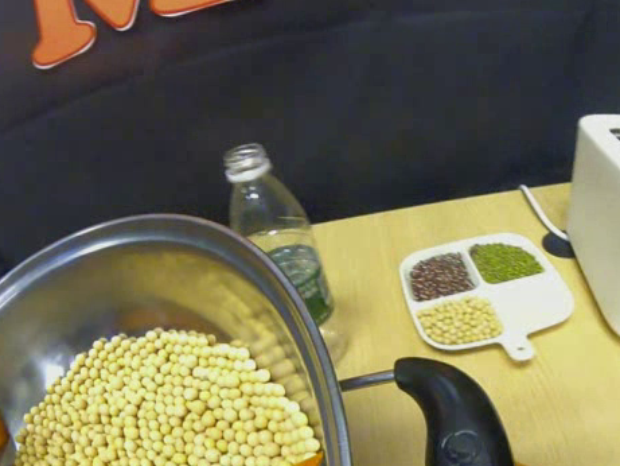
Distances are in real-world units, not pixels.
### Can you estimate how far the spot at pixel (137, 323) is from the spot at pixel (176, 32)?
429 mm

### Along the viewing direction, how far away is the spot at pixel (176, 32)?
477 mm

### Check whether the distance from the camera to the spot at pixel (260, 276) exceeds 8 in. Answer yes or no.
no

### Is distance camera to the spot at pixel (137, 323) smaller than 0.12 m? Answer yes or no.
no

